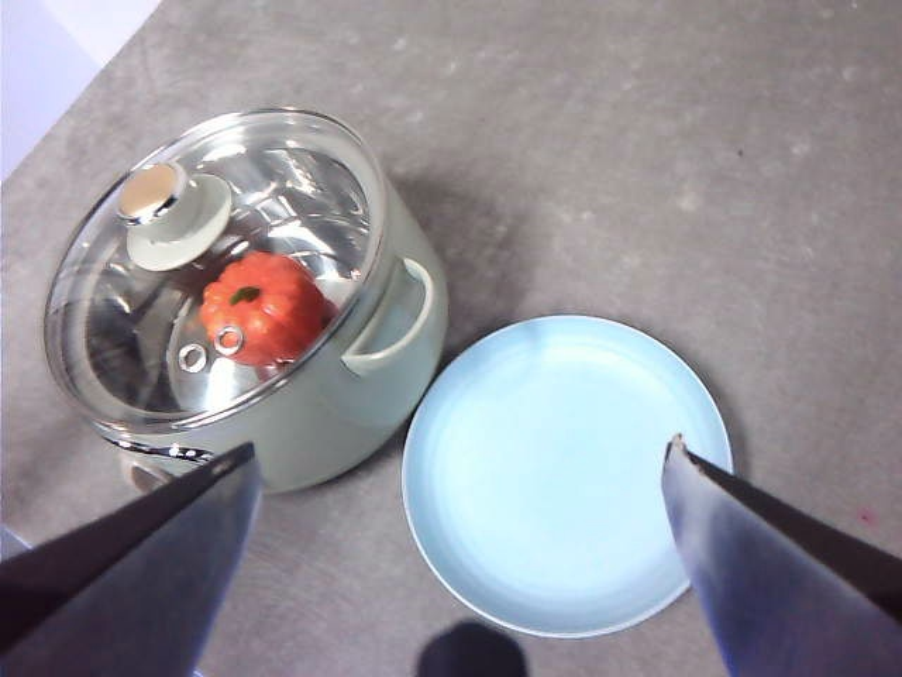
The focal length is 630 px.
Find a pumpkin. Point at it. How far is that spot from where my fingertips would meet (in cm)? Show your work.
Where the fingertips would meet: pixel (461, 459), depth: about 13.4 cm
Pumpkin: pixel (261, 306), depth: about 40.7 cm
Ahead = object depth - fingertip depth = 40.7 - 13.4 = 27.3 cm
Right of the fingertips: about -12.9 cm
Down from the fingertips: about -4.5 cm
Distance = sqrt(ahead^2 + right^2 + down^2) = sqrt(27.3^2 + (-12.9)^2 + (-4.5)^2) = 30.5 cm
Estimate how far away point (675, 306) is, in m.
0.440
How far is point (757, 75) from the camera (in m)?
0.513
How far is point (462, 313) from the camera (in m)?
0.488
